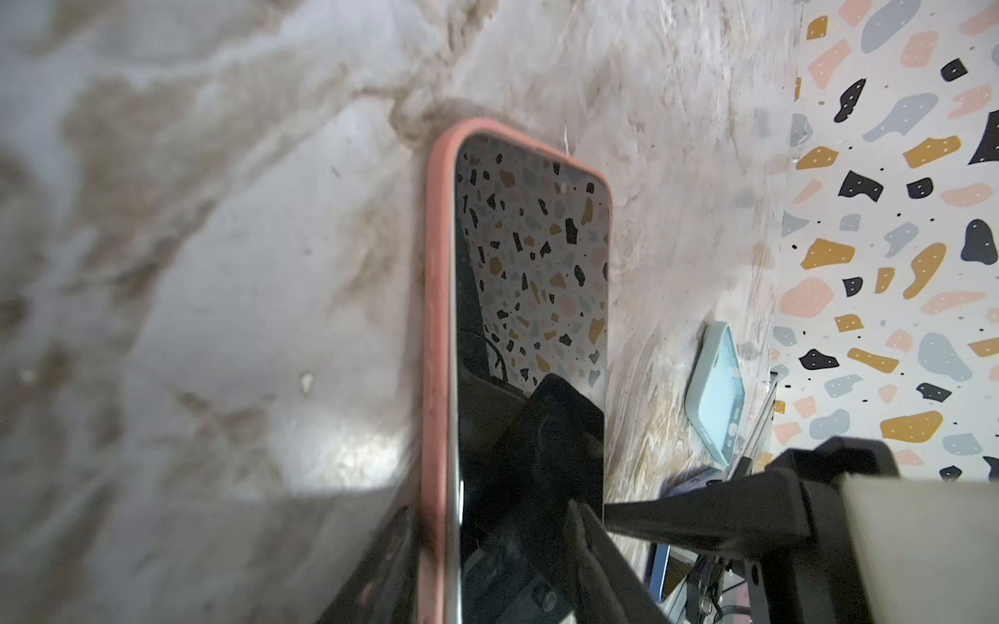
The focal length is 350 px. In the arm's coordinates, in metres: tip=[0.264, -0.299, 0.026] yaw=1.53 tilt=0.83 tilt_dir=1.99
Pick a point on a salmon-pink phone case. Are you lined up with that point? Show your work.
Salmon-pink phone case: at (438, 596)
Spot straight below the gripper: (481, 525)
Error right in the image ≈ -0.015 m
Error up in the image ≈ -0.012 m
Image right, in the arm's axes = (cos(yaw), sin(yaw)) = (cos(1.53), sin(1.53)) = (0.041, 0.999)
Image up, in the arm's axes = (-sin(yaw), cos(yaw)) = (-0.999, 0.041)
Move = error right × image right + error up × image up = -0.015 × (0.041, 0.999) + (-0.012) × (-0.999, 0.041) = (0.011, -0.015) m
Target = tip + move = (0.264, -0.299) + (0.011, -0.015) = (0.275, -0.314) m
Length of the move = √(0.011² + (-0.015)²) = 0.019 m
Lined up (within 0.02 m)? 0.019 < 0.02, so yes
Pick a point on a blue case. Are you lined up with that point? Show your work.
Blue case: at (723, 375)
Spot straight below the gripper: (481, 525)
Error right in the image ≈ 0.294 m
Error up in the image ≈ -0.017 m (measured in the arm's xy plane; from this camera angle, the point appears above the landing spot)
Image right, in the arm's axes = (cos(yaw), sin(yaw)) = (cos(1.53), sin(1.53)) = (0.041, 0.999)
Image up, in the arm's axes = (-sin(yaw), cos(yaw)) = (-0.999, 0.041)
Move = error right × image right + error up × image up = 0.294 × (0.041, 0.999) + (-0.017) × (-0.999, 0.041) = (0.029, 0.293) m
Target = tip + move = (0.264, -0.299) + (0.029, 0.293) = (0.293, -0.006) m
Length of the move = √(0.029² + 0.293²) = 0.294 m
Lined up (within 0.02 m)? 0.294 ≥ 0.02, so no
